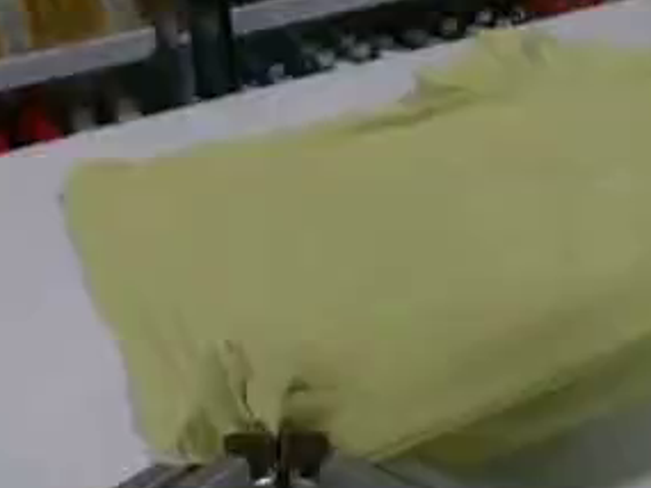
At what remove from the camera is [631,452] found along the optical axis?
0.28 metres

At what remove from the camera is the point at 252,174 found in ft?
1.54

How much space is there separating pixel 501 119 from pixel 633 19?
266mm

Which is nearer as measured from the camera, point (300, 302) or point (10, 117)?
point (300, 302)

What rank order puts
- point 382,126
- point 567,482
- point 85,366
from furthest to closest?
point 382,126 → point 85,366 → point 567,482

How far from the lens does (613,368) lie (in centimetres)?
29.9

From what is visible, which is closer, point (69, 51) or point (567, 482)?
point (567, 482)

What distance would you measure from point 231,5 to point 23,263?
0.75 meters

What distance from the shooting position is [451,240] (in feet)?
1.28

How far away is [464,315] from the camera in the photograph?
331 mm

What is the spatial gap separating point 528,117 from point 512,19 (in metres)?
0.94

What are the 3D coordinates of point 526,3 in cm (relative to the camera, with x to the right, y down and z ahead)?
(35.6, -43.3, 141.8)

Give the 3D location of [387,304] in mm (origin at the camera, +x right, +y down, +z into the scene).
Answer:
(27, 27, 347)

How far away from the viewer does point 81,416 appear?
30.0cm

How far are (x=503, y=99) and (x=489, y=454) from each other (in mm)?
346

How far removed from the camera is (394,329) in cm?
32.6

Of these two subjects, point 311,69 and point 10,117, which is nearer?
point 10,117

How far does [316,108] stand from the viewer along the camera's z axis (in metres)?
0.57

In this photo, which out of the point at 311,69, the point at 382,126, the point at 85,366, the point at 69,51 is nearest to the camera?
the point at 85,366

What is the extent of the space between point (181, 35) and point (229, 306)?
712 millimetres

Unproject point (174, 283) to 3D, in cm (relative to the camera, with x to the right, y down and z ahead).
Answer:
(-7.6, 2.0, 37.3)

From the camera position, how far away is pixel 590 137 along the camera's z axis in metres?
0.49
